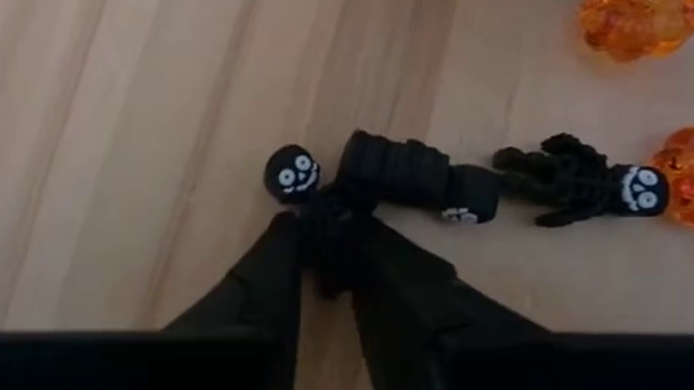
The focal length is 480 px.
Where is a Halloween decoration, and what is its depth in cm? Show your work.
Location: (561, 176)
Opposite edges: (503, 186), (655, 169)
Apparent size = sqrt((655 - 503)**2 + (186 - 169)**2) = 153 px
Real size ~ 3.0 cm
Distance from the camera = focal length * real size / apparent size = 480 * 3.0 / 153 = 9.4 cm
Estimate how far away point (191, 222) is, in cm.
10.2
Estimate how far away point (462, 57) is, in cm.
10.6
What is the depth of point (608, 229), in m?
0.100
